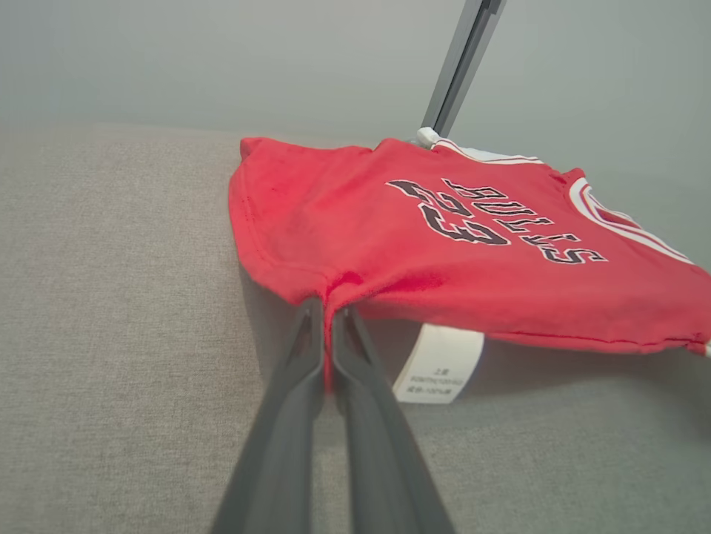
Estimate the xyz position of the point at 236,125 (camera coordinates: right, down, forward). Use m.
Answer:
(-0.218, -0.259, 0.665)

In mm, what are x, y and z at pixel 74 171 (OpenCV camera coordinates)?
(-243, -83, 299)

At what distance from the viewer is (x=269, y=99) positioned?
646 mm

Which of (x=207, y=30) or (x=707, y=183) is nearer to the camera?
(x=207, y=30)

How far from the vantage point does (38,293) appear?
0.211 meters

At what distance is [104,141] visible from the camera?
13.68 inches

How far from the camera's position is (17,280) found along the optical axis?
21.4 centimetres

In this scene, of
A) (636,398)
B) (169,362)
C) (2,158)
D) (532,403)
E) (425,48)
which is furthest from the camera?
(425,48)

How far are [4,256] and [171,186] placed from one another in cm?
12.9

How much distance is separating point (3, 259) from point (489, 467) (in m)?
0.334

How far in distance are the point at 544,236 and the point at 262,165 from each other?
0.789 feet

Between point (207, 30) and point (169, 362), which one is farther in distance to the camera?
point (207, 30)

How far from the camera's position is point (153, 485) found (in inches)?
6.37

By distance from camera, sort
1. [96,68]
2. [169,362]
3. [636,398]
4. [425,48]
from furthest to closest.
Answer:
[425,48] → [96,68] → [636,398] → [169,362]

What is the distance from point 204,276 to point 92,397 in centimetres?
9.6

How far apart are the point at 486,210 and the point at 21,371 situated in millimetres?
339

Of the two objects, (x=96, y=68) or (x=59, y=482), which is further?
(x=96, y=68)

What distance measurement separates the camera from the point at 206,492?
0.541ft

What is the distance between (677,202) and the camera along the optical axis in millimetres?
510

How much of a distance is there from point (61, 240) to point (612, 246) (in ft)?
1.378

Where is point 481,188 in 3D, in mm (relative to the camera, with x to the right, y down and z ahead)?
(120, -74, 357)

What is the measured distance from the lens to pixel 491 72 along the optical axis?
2.303 ft

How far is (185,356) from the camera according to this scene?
0.666 feet
